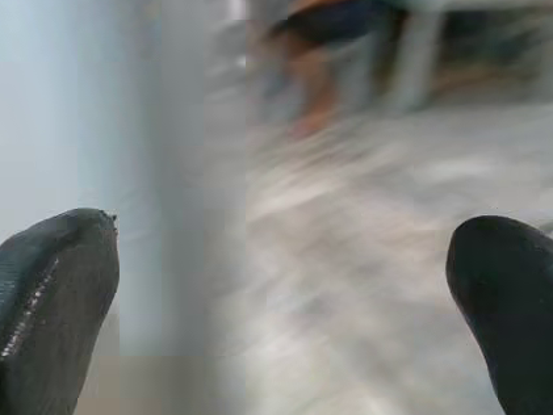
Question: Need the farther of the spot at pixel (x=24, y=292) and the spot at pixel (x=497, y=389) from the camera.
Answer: The spot at pixel (x=497, y=389)

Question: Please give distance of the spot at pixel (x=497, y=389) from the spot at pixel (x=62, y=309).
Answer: Approx. 2.7 in

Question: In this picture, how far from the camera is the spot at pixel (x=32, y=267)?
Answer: Approx. 2.7 in

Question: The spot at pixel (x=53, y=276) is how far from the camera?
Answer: Approx. 2.7 in

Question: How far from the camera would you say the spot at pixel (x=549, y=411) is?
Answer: Approx. 2.9 in

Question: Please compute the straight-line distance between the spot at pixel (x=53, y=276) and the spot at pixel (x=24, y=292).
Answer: Approx. 0.2 in

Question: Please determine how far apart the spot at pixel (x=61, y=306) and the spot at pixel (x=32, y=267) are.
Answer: Approx. 0.3 in

